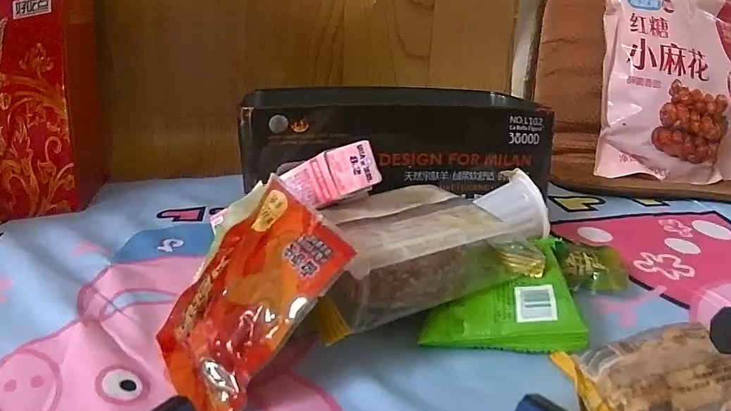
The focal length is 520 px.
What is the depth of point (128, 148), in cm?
47.8
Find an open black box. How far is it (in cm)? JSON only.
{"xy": [398, 142], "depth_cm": 30.9}
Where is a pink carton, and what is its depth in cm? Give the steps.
Pixel: (341, 168)
Edge pixels: (317, 153), (336, 201)
Span in pixels = sqrt((336 - 317)**2 + (201 - 153)**2) = 52 px
True span ~ 2.3 cm
Depth = focal length * true span / span in pixels = 520 * 2.3 / 52 = 23.0 cm
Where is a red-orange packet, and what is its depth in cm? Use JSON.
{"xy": [244, 309], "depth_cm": 18.5}
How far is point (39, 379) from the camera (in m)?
0.196
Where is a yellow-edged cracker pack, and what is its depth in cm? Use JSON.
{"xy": [665, 376], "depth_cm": 17.4}
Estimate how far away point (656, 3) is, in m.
0.402
